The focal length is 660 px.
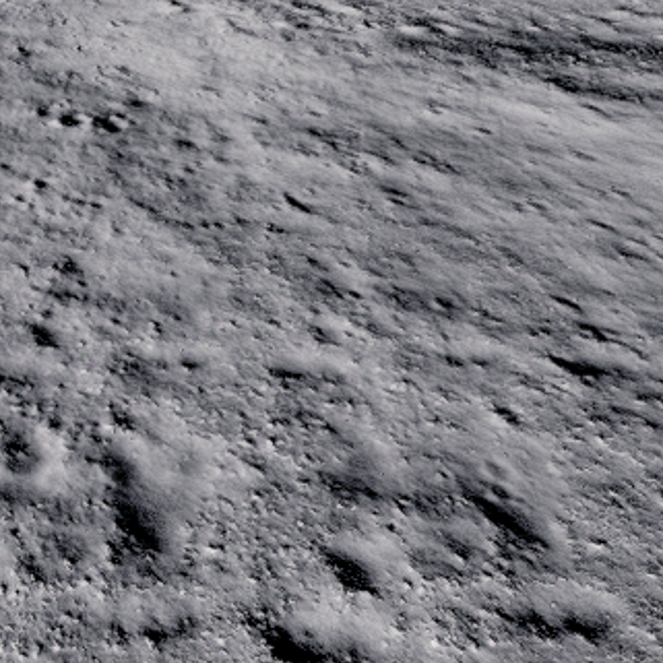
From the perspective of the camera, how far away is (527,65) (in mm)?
21443

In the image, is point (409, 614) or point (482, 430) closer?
point (409, 614)

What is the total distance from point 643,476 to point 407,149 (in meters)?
9.92

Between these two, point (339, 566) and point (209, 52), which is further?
point (209, 52)

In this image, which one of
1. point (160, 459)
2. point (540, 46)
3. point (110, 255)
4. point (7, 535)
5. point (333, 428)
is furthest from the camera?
point (540, 46)

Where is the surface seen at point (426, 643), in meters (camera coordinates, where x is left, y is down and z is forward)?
(-0.89, 2.98, 6.04)

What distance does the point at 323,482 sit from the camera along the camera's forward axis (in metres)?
7.60

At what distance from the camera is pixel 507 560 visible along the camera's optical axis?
271 inches

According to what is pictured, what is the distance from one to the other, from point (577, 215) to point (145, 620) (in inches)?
435

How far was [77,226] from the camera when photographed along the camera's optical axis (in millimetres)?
12302

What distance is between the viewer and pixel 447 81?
19.9 metres

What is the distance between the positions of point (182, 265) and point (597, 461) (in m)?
7.12

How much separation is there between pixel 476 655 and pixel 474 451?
270 cm

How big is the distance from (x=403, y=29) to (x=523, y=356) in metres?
18.0

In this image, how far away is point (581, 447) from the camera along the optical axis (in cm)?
836

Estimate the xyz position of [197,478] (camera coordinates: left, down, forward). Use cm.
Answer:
(159, 175, 752)

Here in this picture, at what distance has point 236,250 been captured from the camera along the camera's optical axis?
1184 centimetres

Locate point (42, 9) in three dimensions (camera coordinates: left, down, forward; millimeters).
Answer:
(10897, -11818, 25568)

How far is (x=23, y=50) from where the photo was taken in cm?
2126

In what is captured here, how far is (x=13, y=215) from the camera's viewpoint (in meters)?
12.5

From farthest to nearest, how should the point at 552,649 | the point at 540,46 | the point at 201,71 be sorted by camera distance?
the point at 540,46 → the point at 201,71 → the point at 552,649

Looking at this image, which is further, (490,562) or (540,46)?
(540,46)

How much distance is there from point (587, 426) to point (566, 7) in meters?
23.7
